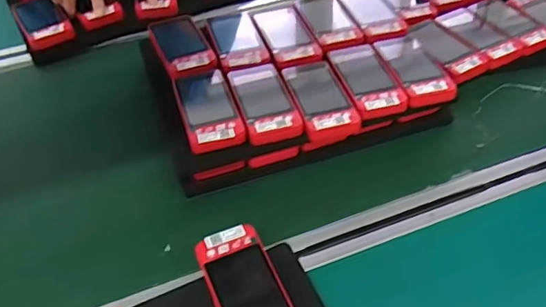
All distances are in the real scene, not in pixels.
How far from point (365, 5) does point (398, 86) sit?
167mm

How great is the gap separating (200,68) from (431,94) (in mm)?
275

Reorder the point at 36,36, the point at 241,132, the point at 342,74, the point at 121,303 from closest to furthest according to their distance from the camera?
the point at 121,303, the point at 241,132, the point at 342,74, the point at 36,36

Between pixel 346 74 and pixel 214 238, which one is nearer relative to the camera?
pixel 214 238

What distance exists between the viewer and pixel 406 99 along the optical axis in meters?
0.592

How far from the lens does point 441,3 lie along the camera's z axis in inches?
30.03

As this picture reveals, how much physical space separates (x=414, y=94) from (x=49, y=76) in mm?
493

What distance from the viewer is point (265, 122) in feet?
1.844

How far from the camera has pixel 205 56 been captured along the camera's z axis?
0.635 meters

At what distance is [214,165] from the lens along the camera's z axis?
57.0 cm

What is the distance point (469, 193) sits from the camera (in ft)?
1.882

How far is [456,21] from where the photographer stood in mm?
750

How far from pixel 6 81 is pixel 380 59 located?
49.6cm

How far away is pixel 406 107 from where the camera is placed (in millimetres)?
592

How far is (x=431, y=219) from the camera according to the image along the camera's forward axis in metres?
0.551

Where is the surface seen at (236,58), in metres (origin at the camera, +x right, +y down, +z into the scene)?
(-0.045, -0.116, 0.628)

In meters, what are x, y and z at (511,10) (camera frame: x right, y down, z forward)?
(0.335, -0.202, 0.728)

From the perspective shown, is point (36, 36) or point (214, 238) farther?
point (36, 36)

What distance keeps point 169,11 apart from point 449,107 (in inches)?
16.38

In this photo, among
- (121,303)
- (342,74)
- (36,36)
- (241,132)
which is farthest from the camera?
(36,36)

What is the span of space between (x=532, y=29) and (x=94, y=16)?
608mm

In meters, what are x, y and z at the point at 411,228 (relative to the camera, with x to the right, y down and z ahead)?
(0.148, 0.080, 0.552)

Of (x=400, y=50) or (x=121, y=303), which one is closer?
(x=121, y=303)
